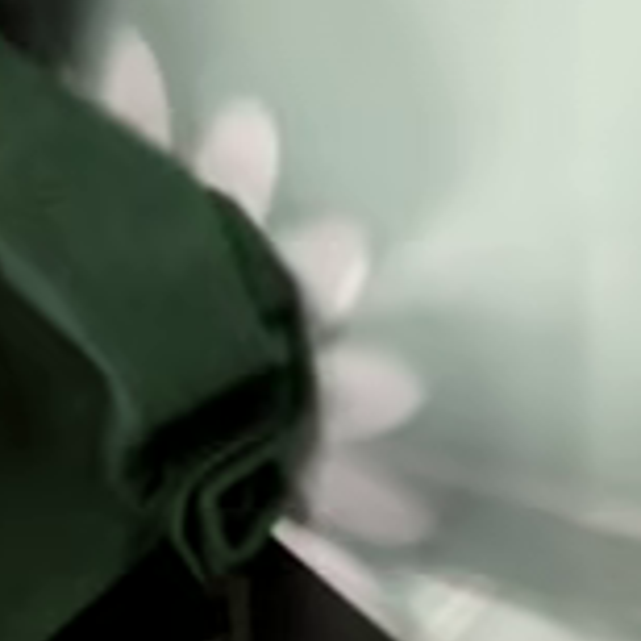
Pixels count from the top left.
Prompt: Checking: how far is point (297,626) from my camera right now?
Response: 13.6 centimeters.

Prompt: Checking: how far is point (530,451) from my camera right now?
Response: 13.1 centimeters.

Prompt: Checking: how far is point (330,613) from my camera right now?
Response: 14.1 centimeters.

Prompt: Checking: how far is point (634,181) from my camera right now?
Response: 10.7 centimeters.

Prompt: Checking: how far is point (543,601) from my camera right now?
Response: 14.2 centimeters.

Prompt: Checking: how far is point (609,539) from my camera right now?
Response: 13.0 centimeters.

